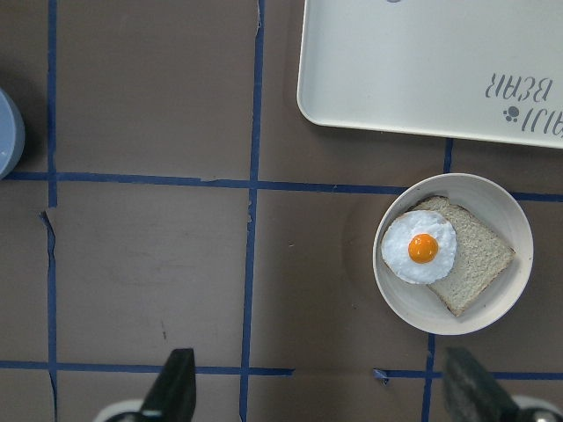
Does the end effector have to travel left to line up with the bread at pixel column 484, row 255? No
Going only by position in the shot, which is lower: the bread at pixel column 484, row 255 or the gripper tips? The gripper tips
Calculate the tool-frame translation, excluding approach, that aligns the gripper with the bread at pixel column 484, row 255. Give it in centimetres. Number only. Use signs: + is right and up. 23.5, -3.2
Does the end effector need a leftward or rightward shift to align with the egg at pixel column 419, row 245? right
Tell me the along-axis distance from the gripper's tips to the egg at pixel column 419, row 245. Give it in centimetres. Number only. 32.3
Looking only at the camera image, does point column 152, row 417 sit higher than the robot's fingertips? No
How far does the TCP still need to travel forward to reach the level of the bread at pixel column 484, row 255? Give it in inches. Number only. 13.4
